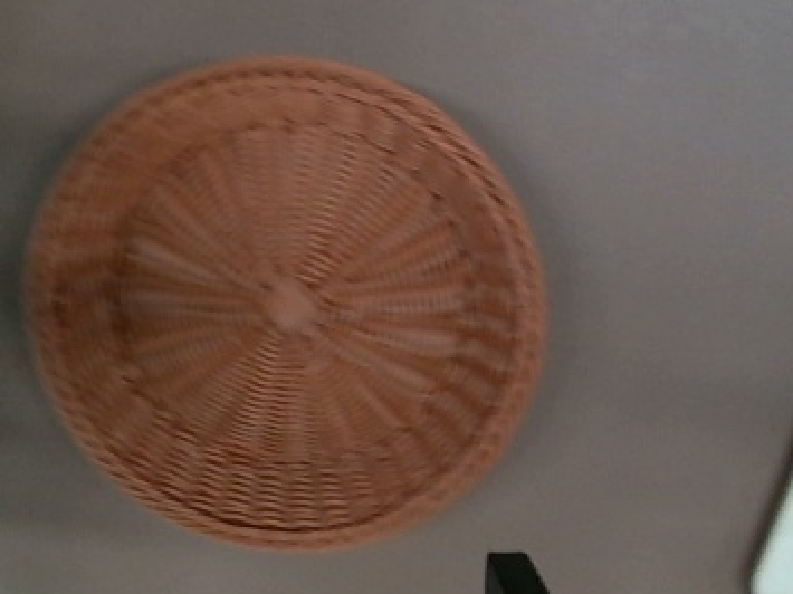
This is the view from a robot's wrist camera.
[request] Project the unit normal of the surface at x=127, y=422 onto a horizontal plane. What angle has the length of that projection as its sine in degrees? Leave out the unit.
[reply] 54
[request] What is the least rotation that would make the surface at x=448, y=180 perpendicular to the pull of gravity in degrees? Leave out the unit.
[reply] 55
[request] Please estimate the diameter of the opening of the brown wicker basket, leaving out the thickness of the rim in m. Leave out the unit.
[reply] 0.275
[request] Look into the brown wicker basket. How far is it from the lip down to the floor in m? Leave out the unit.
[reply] 0.042
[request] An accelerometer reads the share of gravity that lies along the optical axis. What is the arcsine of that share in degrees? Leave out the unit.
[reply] 72
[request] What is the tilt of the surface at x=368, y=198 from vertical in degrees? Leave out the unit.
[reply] 88
